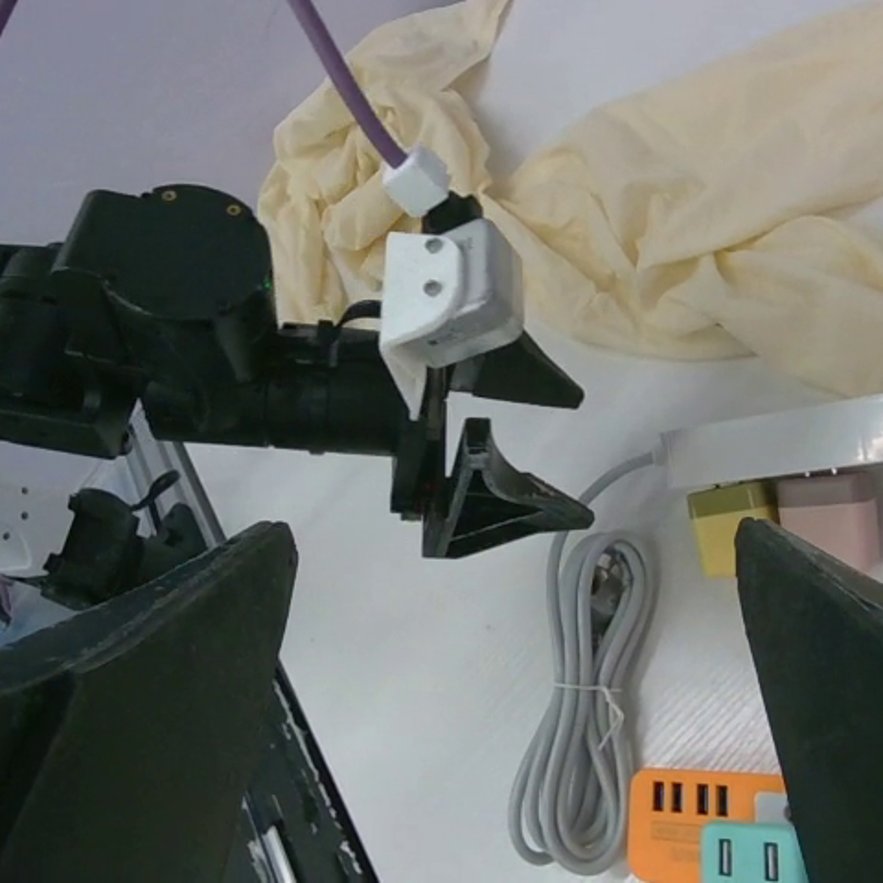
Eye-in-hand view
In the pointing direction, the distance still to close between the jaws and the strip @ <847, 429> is 154 millimetres.
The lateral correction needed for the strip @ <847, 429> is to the right.
